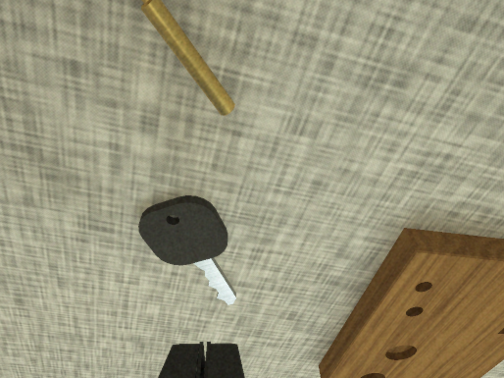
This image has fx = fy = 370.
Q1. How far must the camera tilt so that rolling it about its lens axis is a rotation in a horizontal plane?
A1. About 37 degrees

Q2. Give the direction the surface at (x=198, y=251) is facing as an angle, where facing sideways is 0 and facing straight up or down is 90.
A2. About 90 degrees

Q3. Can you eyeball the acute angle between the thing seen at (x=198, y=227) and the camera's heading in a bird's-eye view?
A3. About 17 degrees

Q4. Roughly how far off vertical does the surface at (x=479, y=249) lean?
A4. About 0 degrees

